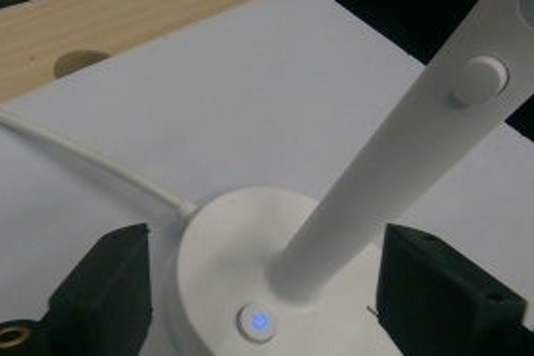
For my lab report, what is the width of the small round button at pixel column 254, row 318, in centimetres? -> 1.5
